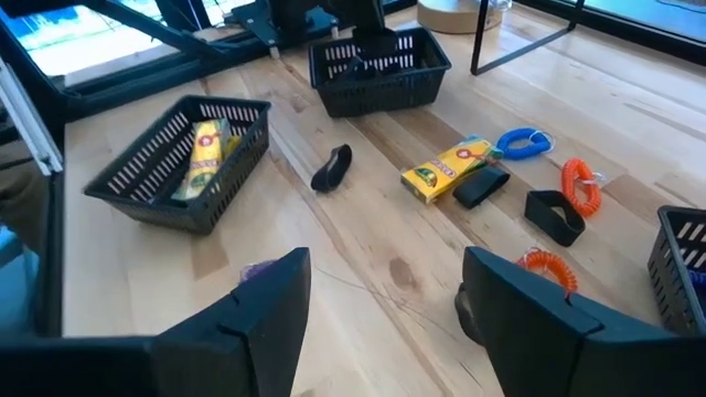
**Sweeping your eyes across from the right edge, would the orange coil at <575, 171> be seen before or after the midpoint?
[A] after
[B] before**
[B] before

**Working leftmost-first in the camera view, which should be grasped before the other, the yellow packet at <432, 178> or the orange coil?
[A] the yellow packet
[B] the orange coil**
[A] the yellow packet

